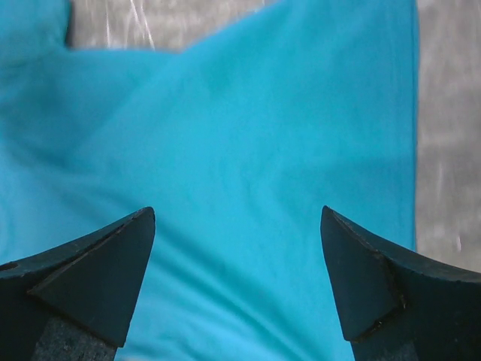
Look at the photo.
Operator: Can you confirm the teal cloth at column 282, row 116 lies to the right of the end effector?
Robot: Yes
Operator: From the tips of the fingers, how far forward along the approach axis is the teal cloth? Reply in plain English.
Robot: Roughly 140 mm ahead of the tips.
